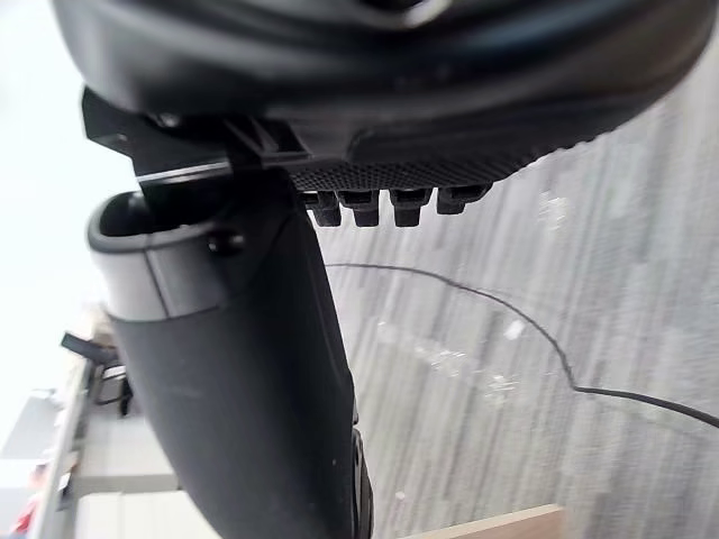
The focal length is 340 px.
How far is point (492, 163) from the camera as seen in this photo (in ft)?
0.220

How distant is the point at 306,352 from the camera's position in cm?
6.3

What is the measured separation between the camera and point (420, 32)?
0.041m

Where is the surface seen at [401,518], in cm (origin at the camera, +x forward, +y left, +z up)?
(78.1, -8.0, -56.6)

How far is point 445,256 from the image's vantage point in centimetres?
90.6

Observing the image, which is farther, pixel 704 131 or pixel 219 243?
pixel 704 131

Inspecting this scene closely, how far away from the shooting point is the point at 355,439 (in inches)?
3.54

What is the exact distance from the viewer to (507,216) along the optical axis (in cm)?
79.0

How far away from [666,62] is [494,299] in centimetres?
75.1

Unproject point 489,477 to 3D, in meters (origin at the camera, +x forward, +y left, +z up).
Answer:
(0.650, -0.236, -0.393)

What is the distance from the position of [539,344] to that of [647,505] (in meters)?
0.272

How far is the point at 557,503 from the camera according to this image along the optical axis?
549 mm

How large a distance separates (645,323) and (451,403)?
0.403 meters

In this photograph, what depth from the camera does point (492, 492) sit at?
2.096ft

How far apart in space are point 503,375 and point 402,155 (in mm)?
716

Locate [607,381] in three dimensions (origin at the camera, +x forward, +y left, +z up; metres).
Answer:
(0.546, -0.389, -0.174)

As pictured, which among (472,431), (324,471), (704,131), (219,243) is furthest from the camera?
(472,431)

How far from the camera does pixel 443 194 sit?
0.108 metres

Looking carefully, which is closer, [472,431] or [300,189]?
[300,189]

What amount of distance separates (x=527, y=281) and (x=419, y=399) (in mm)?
384

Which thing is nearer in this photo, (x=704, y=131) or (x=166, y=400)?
(x=166, y=400)

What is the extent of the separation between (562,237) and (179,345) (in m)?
0.755

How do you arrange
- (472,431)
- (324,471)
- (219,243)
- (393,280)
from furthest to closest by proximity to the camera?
(393,280), (472,431), (324,471), (219,243)
